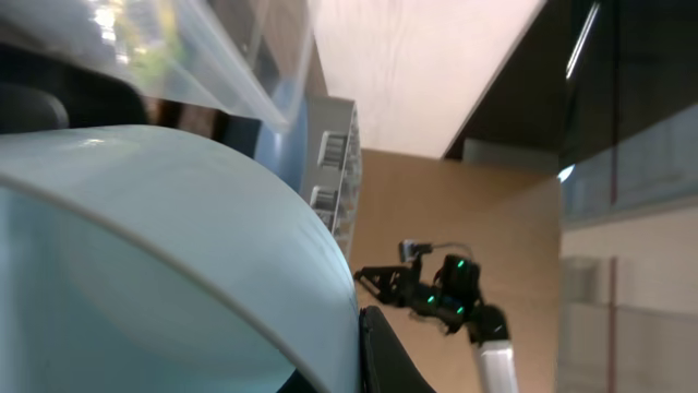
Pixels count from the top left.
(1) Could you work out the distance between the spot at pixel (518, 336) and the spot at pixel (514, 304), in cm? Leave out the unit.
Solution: 9.8
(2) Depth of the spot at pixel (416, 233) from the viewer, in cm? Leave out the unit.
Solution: 116.4
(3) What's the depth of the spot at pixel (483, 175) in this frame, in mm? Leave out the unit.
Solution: 1195
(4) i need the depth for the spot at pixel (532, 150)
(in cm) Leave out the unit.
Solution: 123.5
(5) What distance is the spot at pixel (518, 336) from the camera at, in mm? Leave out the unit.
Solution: 1087
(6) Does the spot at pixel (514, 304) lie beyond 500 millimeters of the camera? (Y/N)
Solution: Y
